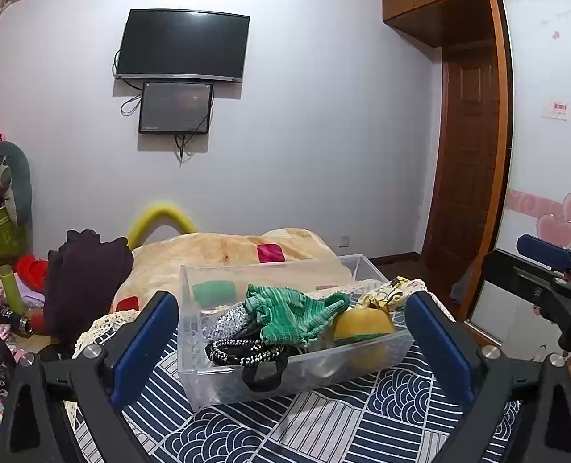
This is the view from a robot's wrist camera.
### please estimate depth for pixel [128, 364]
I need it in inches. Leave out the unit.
2.6

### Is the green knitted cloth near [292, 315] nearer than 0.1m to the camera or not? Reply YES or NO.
NO.

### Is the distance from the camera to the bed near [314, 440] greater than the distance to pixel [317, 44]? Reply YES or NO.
NO.

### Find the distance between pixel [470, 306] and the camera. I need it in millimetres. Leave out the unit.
1246

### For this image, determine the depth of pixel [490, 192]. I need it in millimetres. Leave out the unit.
1613

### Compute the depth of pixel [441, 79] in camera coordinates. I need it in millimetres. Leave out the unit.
1919

